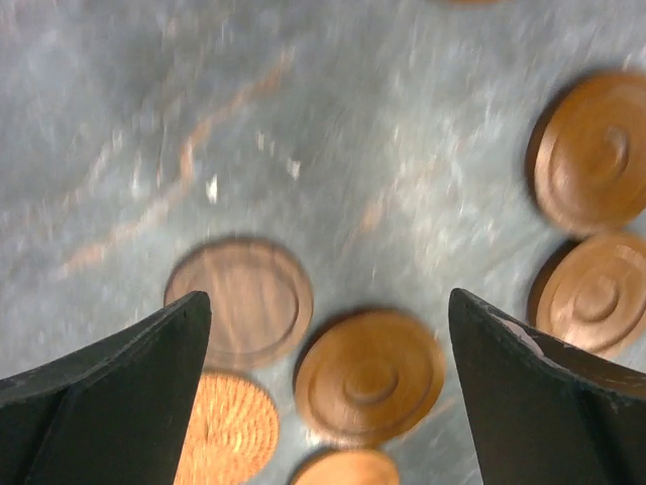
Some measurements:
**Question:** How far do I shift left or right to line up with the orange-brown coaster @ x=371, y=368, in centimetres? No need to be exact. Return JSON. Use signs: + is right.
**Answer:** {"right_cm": 3}

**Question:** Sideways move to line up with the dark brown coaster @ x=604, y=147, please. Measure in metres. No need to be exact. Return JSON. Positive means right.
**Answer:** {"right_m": 0.18}

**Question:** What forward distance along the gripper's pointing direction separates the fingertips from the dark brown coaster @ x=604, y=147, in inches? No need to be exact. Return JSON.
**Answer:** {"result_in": 6}

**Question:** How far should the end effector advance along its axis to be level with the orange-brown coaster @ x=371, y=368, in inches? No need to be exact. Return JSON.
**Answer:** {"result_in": 2}

